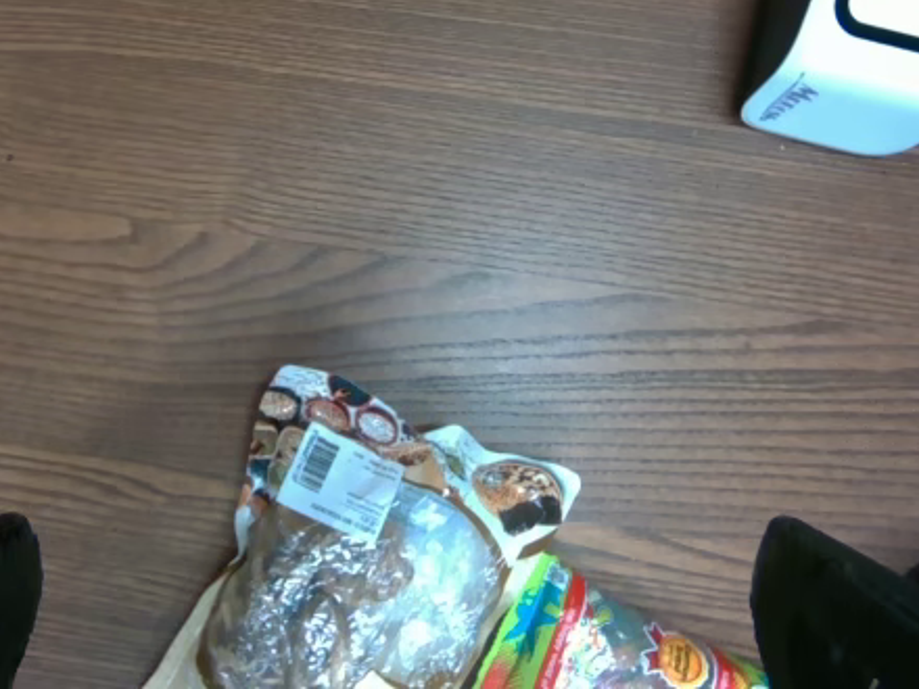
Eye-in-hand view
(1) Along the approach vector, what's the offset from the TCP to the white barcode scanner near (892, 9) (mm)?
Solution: 256 millimeters
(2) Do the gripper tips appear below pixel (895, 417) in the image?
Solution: Yes
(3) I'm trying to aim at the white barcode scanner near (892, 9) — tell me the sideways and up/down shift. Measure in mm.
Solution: Right 223 millimeters / up 64 millimeters
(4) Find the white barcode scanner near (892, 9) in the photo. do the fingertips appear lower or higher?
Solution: Lower
